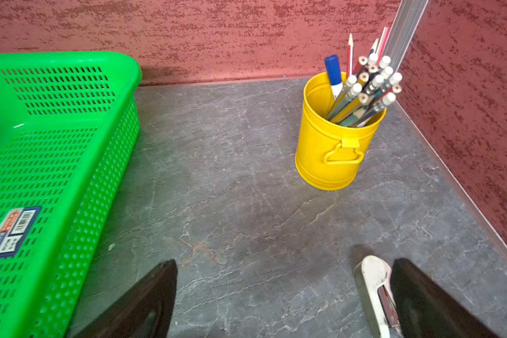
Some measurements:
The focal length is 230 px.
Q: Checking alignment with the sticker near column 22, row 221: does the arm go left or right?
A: left
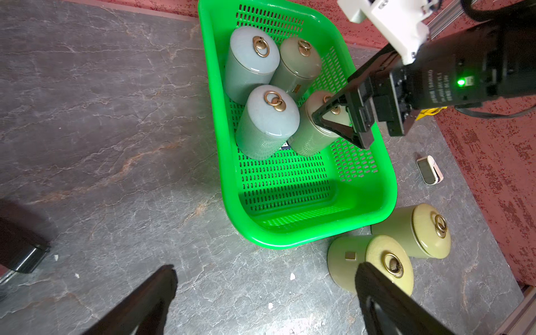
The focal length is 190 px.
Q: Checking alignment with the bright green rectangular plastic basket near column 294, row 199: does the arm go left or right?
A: right
